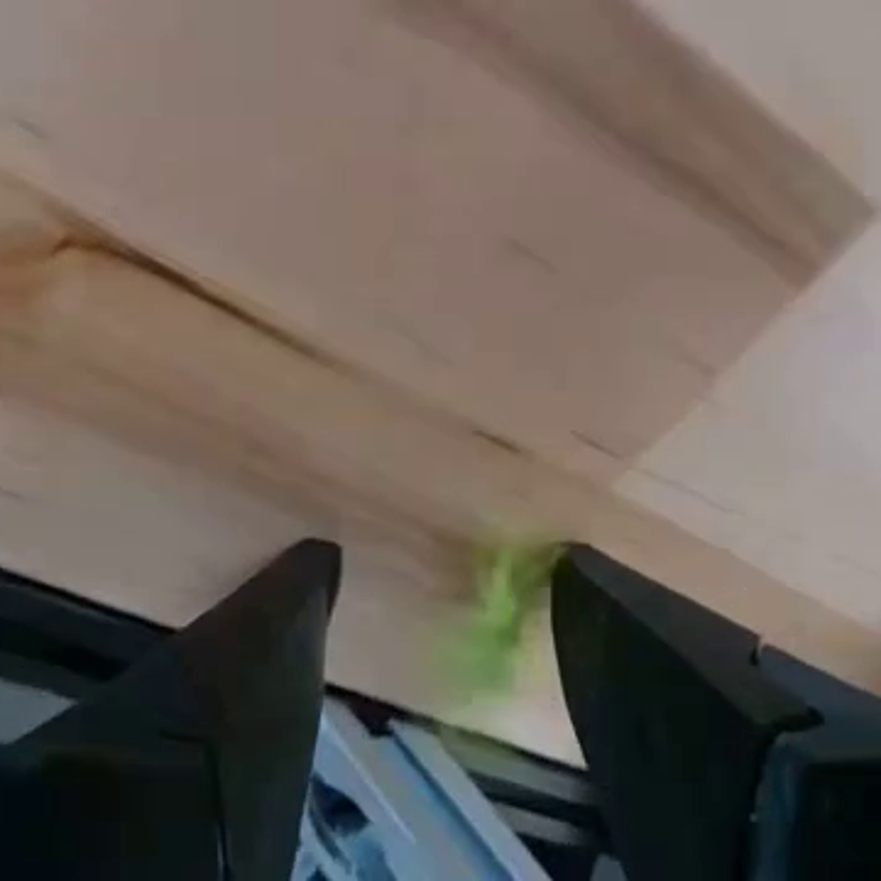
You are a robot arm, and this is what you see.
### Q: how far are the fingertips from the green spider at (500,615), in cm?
1.1 cm

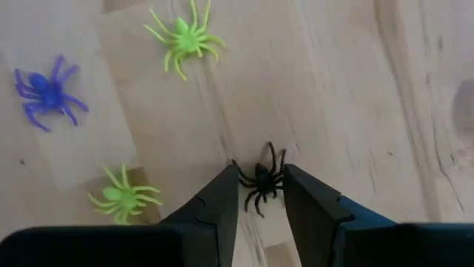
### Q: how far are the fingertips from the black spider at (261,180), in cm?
0.6 cm

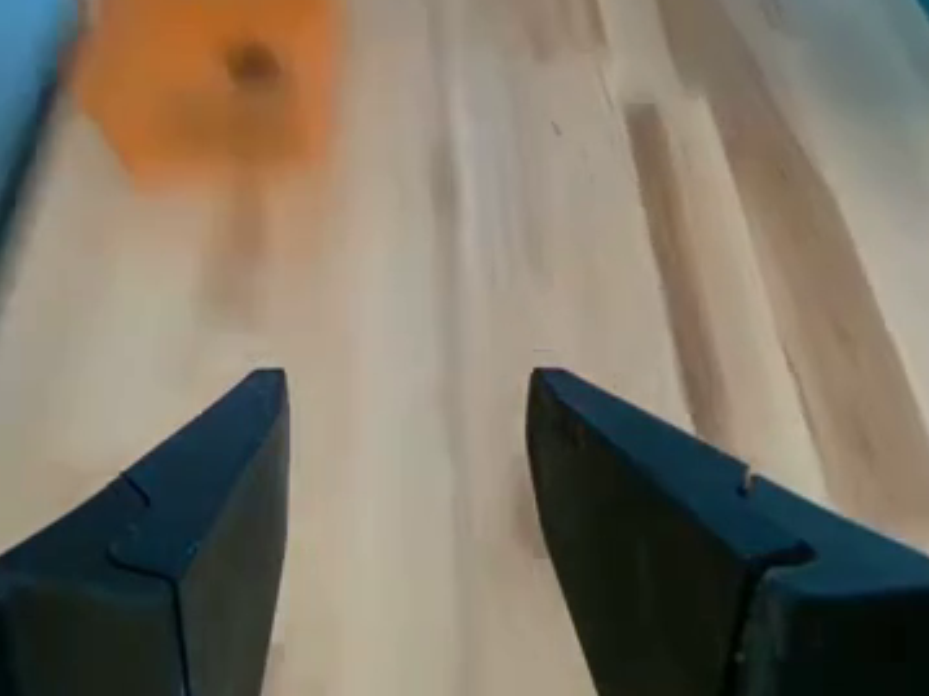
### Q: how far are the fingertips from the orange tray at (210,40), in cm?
44.0 cm

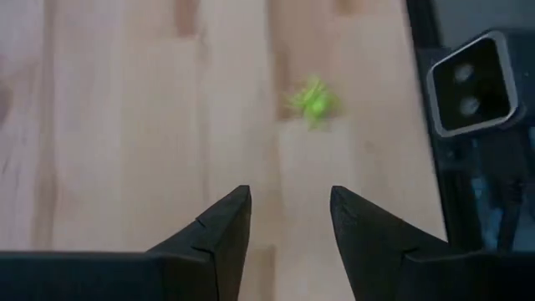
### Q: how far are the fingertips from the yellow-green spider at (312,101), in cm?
7.6 cm

